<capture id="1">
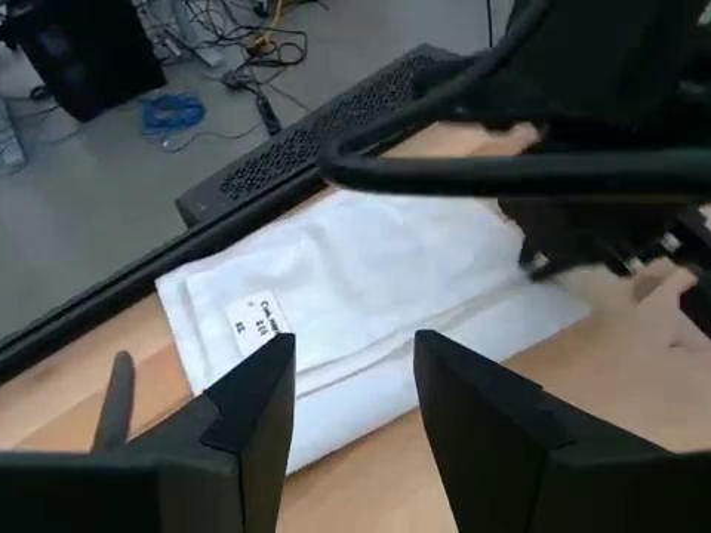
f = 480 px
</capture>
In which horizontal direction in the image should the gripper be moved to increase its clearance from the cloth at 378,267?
left

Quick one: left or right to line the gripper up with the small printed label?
left

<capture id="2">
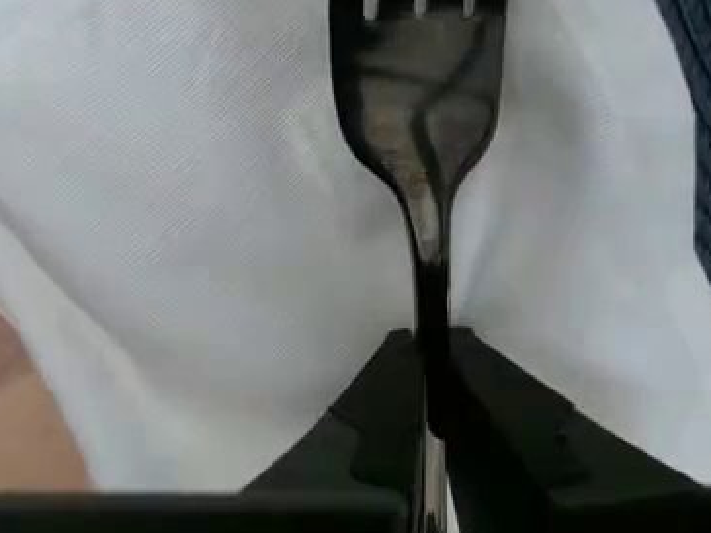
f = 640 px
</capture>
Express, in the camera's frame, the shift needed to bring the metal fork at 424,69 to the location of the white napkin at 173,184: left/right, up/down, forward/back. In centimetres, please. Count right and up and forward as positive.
(-4.8, -1.9, 1.4)

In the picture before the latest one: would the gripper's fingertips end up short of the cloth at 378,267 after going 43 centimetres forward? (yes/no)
no

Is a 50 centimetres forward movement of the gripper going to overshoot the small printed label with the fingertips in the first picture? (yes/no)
yes

